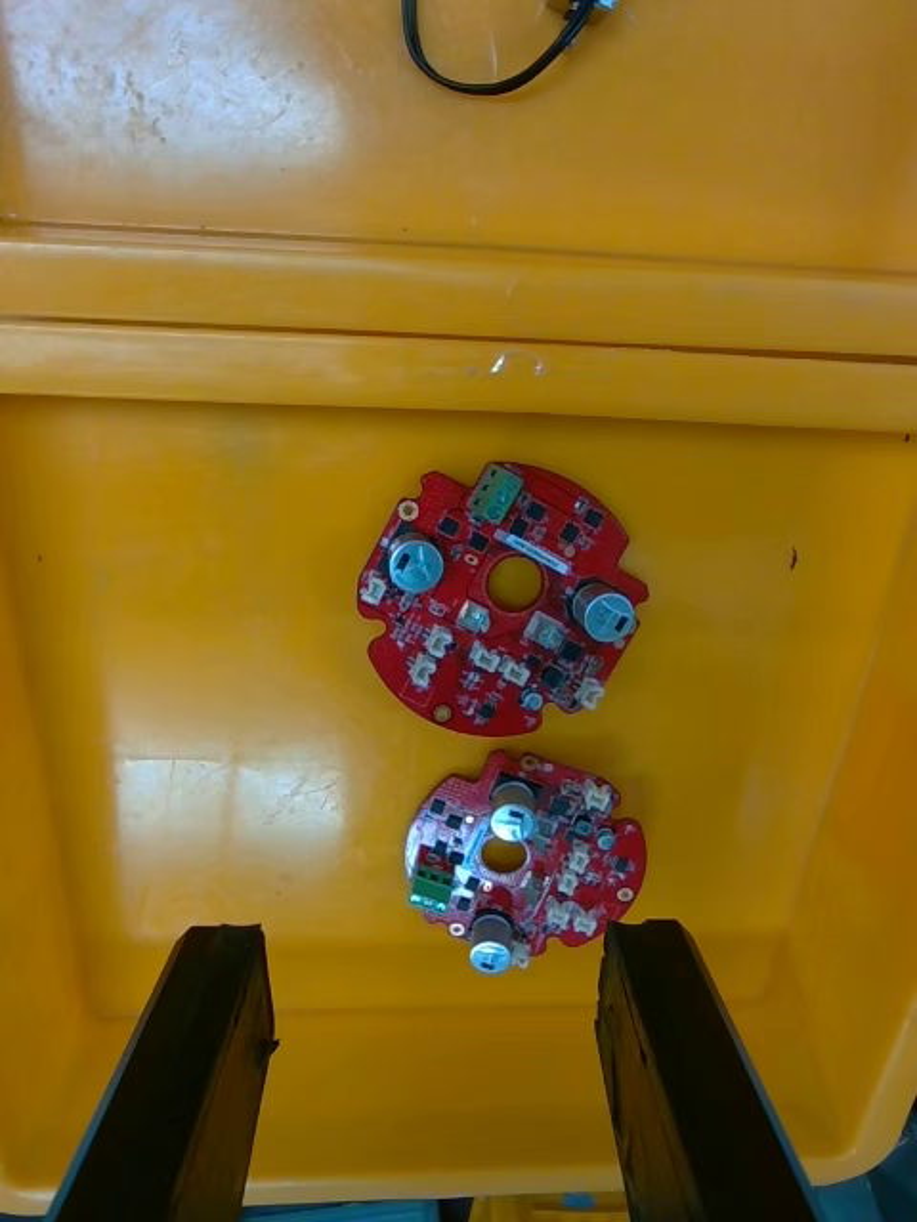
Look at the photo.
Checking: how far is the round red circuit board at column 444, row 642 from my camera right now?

24.4 cm

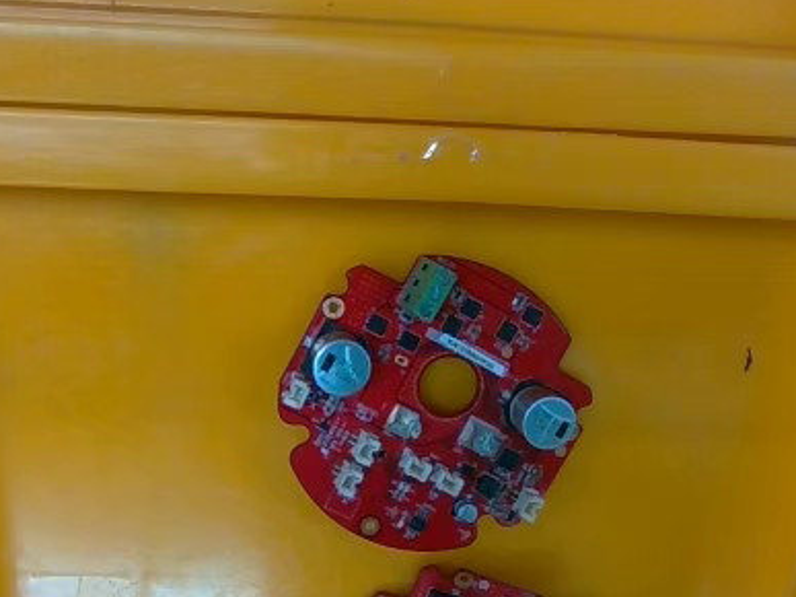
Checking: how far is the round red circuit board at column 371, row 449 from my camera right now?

24.4 cm

